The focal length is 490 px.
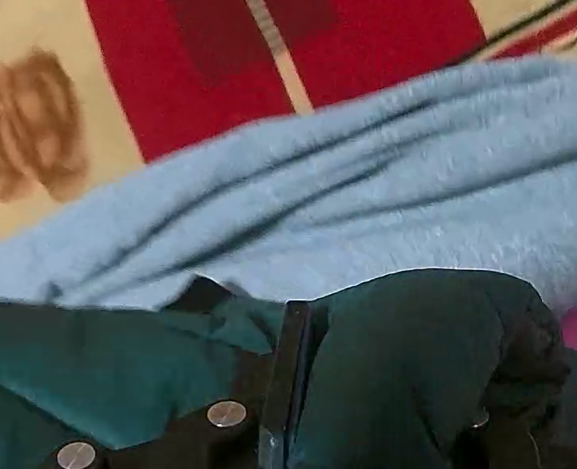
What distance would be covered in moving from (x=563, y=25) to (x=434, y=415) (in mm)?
288

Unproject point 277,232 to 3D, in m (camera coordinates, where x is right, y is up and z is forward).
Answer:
(-0.007, 0.001, 0.337)

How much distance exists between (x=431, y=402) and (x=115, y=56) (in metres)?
0.385

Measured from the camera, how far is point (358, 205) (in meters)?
0.312

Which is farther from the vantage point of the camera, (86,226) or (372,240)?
(86,226)

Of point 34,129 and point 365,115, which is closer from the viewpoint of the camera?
point 365,115

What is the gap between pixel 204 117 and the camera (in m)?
0.365

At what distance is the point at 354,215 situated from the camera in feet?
1.034

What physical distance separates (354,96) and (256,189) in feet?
0.304

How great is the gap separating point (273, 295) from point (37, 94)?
0.992 ft

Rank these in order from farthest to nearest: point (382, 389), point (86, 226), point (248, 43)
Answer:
point (86, 226) > point (248, 43) > point (382, 389)

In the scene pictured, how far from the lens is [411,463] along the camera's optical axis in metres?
0.070

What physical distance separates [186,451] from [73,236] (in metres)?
0.362

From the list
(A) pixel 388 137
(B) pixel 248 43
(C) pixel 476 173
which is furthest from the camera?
(B) pixel 248 43

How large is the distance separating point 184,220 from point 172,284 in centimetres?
4.8

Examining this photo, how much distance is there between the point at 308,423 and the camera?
0.078 metres

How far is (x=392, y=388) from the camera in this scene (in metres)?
0.080

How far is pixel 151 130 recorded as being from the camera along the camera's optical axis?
1.253 ft

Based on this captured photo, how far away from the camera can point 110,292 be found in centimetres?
37.7

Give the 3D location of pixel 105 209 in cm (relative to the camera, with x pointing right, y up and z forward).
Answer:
(-14.8, 1.8, 38.2)

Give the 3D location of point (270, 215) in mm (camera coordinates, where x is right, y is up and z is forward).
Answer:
(-12, 13, 331)

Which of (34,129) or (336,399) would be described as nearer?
(336,399)

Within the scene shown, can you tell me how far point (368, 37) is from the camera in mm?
312
